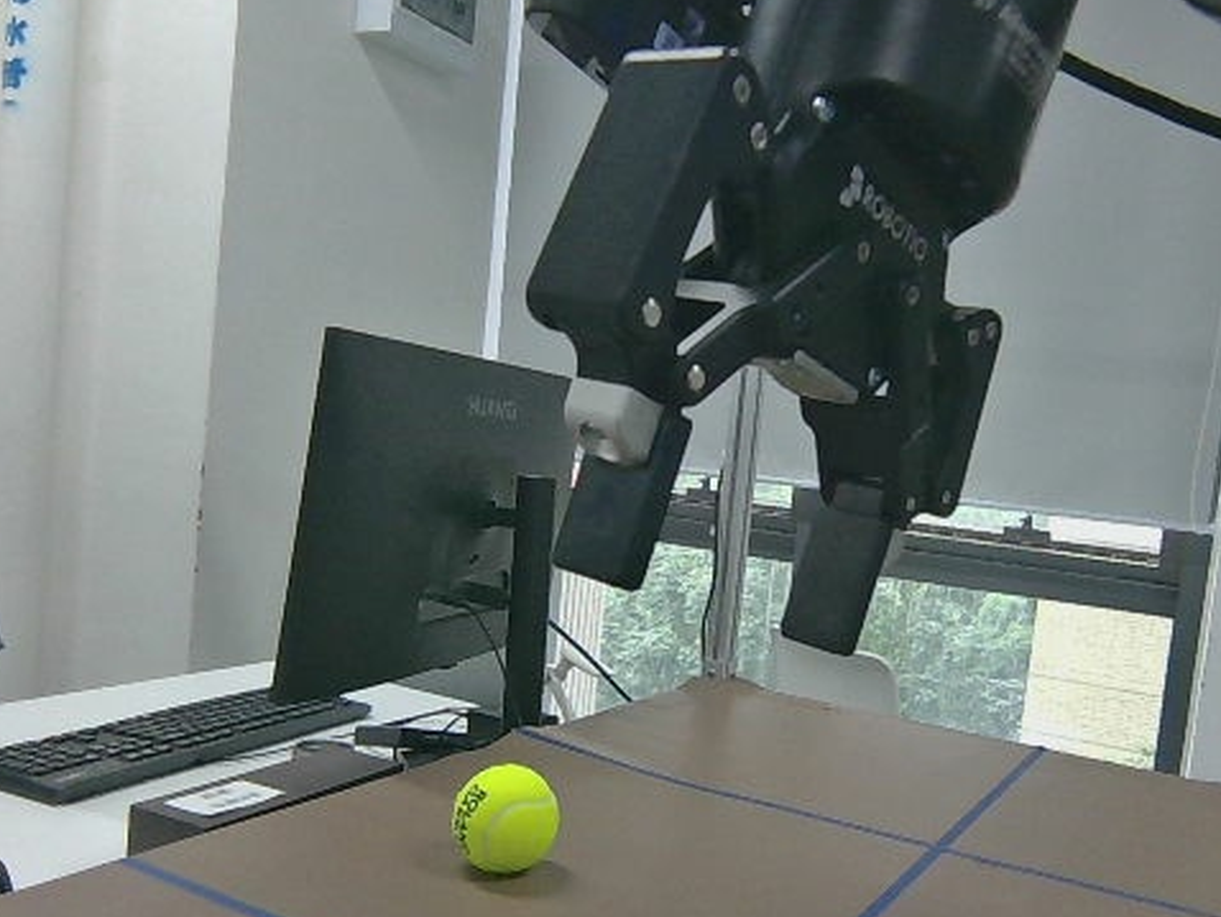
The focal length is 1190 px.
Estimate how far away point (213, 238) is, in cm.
224.3
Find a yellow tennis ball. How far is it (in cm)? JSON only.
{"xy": [507, 818], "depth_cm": 74.7}
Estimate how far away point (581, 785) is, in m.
0.95
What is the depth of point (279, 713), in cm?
138.9
